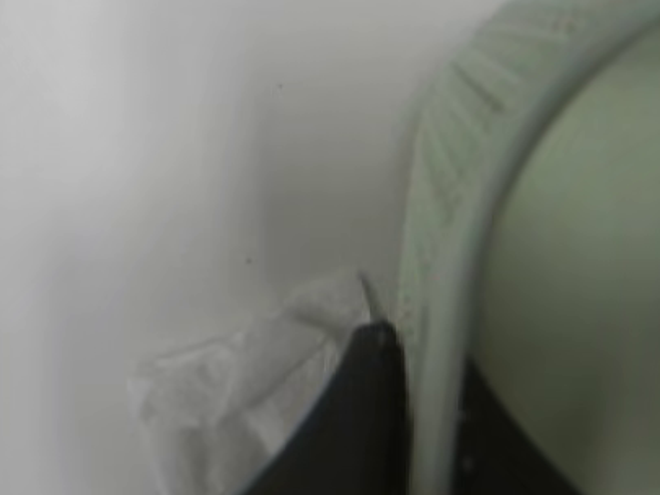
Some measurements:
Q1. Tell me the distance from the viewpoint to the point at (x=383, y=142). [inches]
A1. 8.2 inches.

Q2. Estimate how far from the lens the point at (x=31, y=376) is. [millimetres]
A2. 209 millimetres or so.

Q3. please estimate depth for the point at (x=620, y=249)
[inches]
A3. The depth is 6.8 inches.

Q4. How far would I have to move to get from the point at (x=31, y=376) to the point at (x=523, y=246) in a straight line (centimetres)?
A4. The distance is about 12.5 centimetres.

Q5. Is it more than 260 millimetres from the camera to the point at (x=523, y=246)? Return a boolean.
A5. false

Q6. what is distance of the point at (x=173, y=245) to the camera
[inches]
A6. 8.1 inches.

